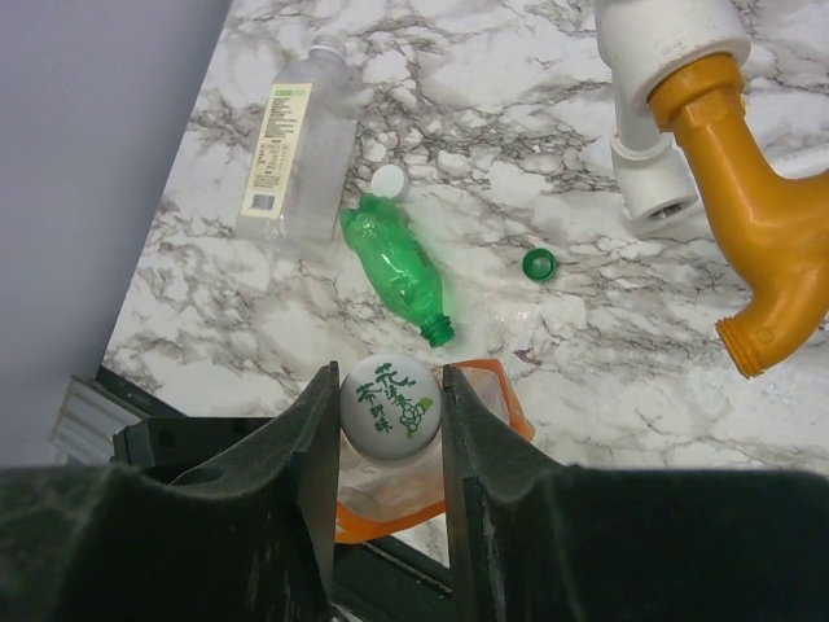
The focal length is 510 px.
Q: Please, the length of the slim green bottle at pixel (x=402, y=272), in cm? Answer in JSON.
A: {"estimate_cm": 16}
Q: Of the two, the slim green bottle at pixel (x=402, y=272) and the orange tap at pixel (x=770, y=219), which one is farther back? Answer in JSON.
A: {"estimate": "slim green bottle"}
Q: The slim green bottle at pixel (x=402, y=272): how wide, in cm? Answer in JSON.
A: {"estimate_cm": 6}
